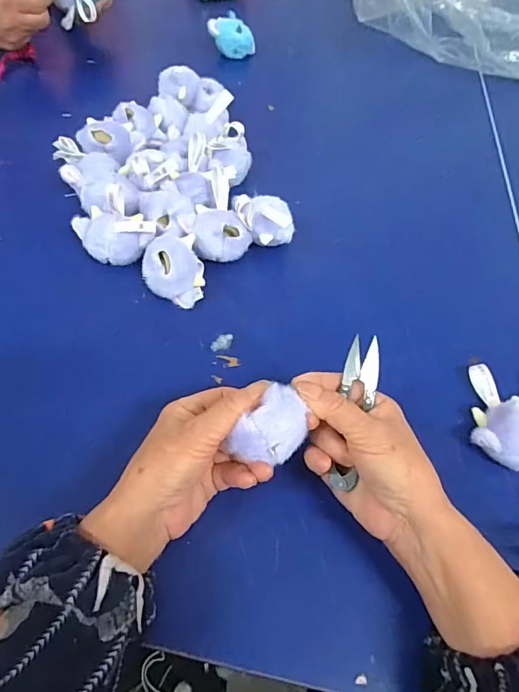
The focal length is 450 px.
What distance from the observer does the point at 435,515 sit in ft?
0.882

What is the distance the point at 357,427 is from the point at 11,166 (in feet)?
1.560

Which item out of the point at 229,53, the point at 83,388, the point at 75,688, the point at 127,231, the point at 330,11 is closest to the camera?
the point at 75,688

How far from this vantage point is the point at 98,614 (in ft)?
0.750

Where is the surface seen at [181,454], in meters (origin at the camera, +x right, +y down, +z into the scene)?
(-0.048, 0.066, 0.272)

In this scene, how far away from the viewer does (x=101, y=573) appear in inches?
9.24

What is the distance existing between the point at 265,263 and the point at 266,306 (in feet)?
0.187

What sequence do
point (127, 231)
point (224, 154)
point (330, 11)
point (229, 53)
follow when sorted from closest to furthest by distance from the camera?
point (127, 231) < point (224, 154) < point (229, 53) < point (330, 11)

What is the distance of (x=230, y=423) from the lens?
282mm

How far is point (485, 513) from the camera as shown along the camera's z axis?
1.175ft

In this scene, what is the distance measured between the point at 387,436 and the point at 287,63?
66.8 cm

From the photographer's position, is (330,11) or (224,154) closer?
(224,154)

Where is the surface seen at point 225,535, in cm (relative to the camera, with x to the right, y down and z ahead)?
(-2.5, 13.4, 31.9)

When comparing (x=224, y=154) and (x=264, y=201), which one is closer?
(x=264, y=201)

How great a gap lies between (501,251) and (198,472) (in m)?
0.446

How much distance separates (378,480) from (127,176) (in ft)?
1.259

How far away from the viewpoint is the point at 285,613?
303 millimetres

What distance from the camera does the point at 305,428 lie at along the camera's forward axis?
292mm

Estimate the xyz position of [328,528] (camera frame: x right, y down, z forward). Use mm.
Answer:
(49, 132, 329)

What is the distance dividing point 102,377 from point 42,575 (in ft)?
0.567

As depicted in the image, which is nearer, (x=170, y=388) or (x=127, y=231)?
(x=170, y=388)

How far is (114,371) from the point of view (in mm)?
376

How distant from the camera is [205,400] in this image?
1.042 feet
